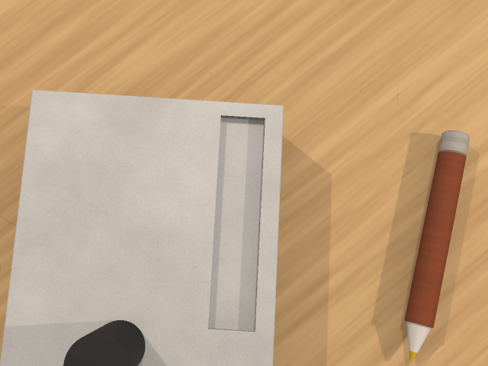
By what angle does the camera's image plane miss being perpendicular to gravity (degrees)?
10
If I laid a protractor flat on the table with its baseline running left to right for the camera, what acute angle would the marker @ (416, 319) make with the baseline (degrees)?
76
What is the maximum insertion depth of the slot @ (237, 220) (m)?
0.004
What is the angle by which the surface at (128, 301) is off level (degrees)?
0
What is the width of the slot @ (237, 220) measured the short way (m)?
0.022
